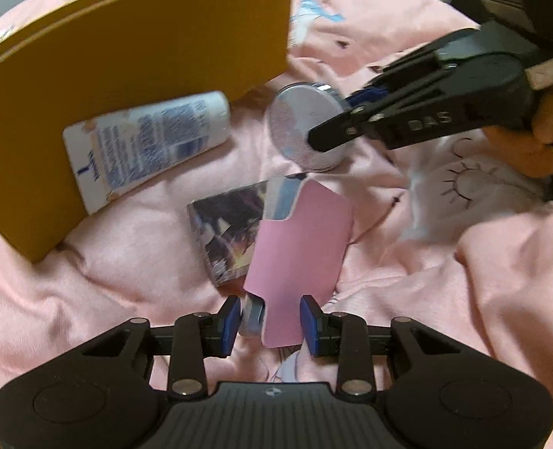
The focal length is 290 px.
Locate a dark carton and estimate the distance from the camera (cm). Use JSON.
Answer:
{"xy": [224, 230], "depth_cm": 18.6}

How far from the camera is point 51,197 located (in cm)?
13.3

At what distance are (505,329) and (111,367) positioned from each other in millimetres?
129

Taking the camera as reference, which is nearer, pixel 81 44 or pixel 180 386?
pixel 180 386

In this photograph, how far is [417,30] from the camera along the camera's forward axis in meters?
0.265

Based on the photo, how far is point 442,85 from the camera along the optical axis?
0.105m

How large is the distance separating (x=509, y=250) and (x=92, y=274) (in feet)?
0.748

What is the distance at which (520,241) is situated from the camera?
0.099 m

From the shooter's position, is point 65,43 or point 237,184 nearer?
point 65,43

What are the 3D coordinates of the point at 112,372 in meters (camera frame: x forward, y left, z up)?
(0.058, 0.042, -0.038)

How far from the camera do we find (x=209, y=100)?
186 mm

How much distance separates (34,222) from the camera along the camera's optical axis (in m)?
0.128

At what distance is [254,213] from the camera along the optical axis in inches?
7.59

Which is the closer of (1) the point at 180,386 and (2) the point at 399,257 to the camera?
(1) the point at 180,386

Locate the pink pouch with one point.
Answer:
(298, 254)

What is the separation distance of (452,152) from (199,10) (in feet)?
0.720

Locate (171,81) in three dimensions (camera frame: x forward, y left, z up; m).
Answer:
(0.168, 0.070, 0.096)

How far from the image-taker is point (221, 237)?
18.5 centimetres

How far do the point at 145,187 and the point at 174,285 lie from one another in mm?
68
